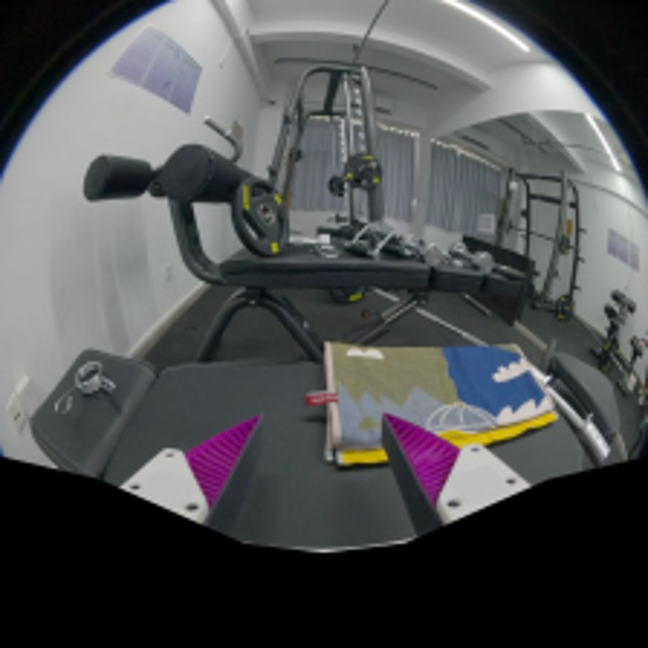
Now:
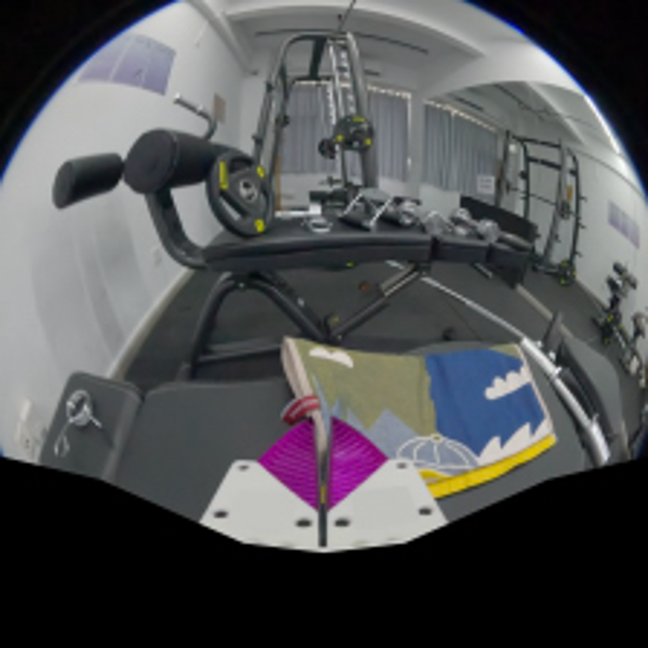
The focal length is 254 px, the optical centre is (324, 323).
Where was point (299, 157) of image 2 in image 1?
[309, 194]
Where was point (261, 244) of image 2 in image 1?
[276, 263]
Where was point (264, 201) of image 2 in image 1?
[279, 226]
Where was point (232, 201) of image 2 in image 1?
[252, 221]
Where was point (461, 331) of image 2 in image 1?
hidden
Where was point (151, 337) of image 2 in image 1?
[156, 349]
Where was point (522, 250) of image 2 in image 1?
[515, 279]
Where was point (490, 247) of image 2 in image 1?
[484, 277]
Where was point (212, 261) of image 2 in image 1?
[229, 276]
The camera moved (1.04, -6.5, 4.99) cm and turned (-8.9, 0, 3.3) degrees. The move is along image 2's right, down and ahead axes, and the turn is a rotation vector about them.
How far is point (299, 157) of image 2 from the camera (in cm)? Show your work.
Match in image 1: (309, 194)
Lens distortion: too large to triangulate
Depth ≈ 367.0 cm
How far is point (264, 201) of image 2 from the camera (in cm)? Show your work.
Match in image 1: (279, 226)
Lens distortion: too large to triangulate
Depth ≈ 66.6 cm
